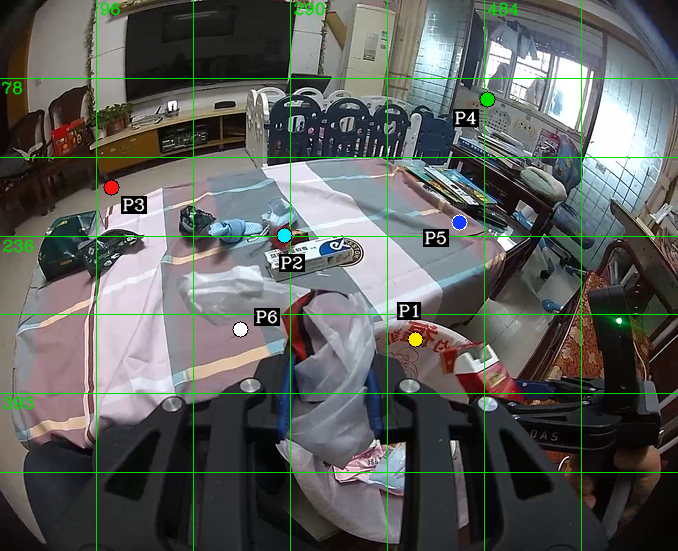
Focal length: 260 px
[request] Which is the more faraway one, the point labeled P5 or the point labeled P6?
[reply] point labeled P5
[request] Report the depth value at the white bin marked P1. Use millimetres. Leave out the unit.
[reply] 338
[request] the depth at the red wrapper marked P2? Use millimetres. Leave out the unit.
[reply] 399
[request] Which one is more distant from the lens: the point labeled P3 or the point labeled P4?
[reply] point labeled P4
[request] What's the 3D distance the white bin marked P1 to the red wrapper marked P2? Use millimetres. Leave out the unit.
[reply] 249
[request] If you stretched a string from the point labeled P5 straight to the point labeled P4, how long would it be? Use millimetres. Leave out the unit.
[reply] 3576
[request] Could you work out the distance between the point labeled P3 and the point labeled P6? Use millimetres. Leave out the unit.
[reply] 2227
